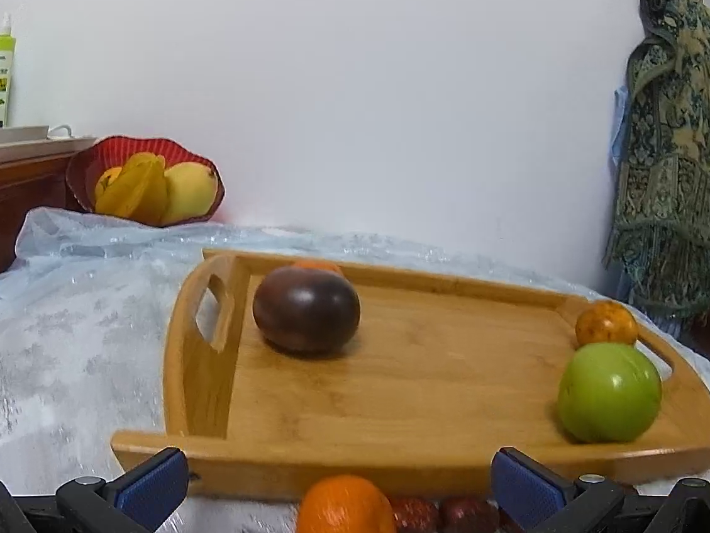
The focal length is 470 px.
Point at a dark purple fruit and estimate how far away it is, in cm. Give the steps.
Location: (307, 310)
Edge pixels: (252, 309), (360, 313)
Size in pixels = sqrt((360 - 252)^2 + (313 - 309)^2) = 108 px
True size: about 6.2 cm
Distance = focal length * true size / size in pixels = 470 * 6.2 / 108 = 27.0 cm
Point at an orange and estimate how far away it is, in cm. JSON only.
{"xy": [347, 526], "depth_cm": 14.5}
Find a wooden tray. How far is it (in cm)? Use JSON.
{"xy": [407, 375], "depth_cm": 27.3}
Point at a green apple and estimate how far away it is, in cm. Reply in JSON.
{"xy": [608, 392], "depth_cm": 20.5}
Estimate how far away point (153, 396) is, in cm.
22.7
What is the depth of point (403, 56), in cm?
63.9
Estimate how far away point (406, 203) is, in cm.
73.9
